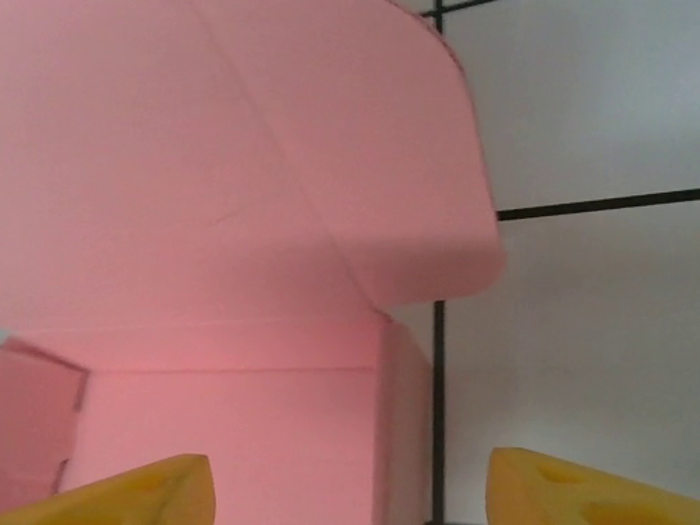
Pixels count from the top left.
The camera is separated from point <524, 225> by 7.3 in.
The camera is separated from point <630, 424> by 5.9 in.
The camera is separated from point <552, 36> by 8.3 in.
